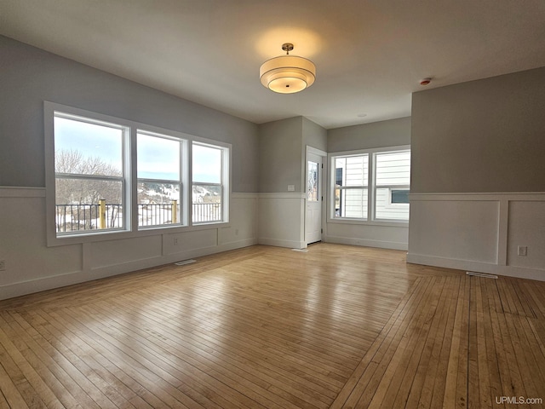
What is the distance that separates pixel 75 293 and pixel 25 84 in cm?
245

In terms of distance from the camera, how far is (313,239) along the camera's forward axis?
642cm

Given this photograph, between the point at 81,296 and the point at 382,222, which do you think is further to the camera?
the point at 382,222

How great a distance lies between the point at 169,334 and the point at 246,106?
13.8ft

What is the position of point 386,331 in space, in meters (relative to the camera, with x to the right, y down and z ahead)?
(0.95, 1.07, 2.19)

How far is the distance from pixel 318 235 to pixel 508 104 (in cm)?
428

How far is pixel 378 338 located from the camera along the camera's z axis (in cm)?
209

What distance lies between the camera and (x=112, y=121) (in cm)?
371

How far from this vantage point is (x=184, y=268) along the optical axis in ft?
13.6

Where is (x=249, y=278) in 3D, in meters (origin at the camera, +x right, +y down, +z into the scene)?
(-0.33, 1.03, 3.66)

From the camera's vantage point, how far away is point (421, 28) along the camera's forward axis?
8.70 feet

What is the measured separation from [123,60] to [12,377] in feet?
11.1

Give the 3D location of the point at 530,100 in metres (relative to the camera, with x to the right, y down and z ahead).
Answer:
(3.55, -1.44, 3.59)

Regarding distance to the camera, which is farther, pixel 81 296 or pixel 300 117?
pixel 300 117

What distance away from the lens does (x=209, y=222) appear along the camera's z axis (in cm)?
528

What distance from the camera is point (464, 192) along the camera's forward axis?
4059 millimetres

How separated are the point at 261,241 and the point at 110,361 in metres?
4.62

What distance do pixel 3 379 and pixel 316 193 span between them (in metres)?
5.78

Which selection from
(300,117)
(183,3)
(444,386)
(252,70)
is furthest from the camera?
(300,117)

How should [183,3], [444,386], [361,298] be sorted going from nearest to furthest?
[444,386]
[183,3]
[361,298]

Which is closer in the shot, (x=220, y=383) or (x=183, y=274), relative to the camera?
(x=220, y=383)

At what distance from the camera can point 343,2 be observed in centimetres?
230

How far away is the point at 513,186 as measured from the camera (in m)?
3.73
